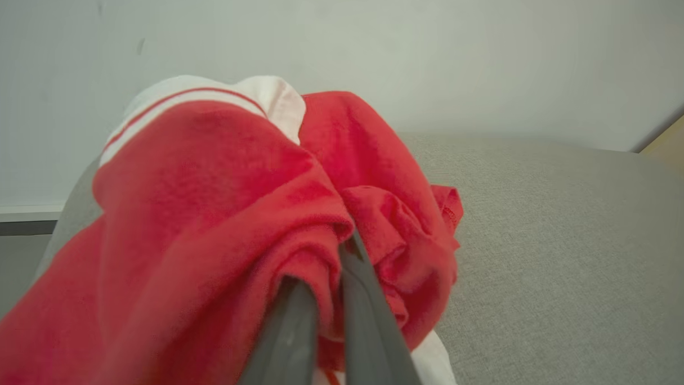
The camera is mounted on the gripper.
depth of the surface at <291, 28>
approximately 33.0 cm
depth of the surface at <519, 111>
approximately 48.3 cm
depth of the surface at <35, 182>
approximately 39.6 cm
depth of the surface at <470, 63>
approximately 40.4 cm
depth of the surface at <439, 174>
approximately 22.0 cm
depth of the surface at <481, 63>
approximately 40.7 cm
